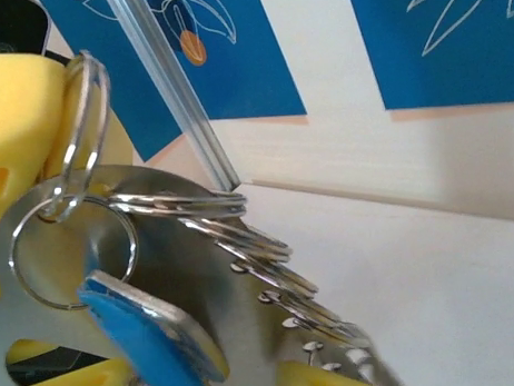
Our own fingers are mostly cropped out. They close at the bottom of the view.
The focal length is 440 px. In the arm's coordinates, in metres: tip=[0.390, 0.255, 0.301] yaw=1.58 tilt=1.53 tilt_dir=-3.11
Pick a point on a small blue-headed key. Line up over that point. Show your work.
Small blue-headed key: at (157, 356)
Going straight down, the gripper lands at: (207, 379)
Error right in the picture ~ 0.004 m
Error up in the picture ~ -0.016 m (measured in the arm's xy plane; from this camera angle, the point appears above the landing spot)
Picture right, in the arm's axes = (cos(yaw), sin(yaw)) = (cos(1.58), sin(1.58)) = (-0.009, 1.000)
Picture up, in the arm's axes = (-sin(yaw), cos(yaw)) = (-1.000, -0.009)
Move = error right * picture right + error up * picture up = 0.004 * (-0.009, 1.000) + (-0.016) * (-1.000, -0.009) = (0.016, 0.004) m
New position = tip + move = (0.390, 0.255) + (0.016, 0.004) = (0.406, 0.259) m
Length of the move = sqrt(0.016**2 + 0.004**2) = 0.016 m
Lined up before the move (within 0.02 m)? 0.016 < 0.02, so yes
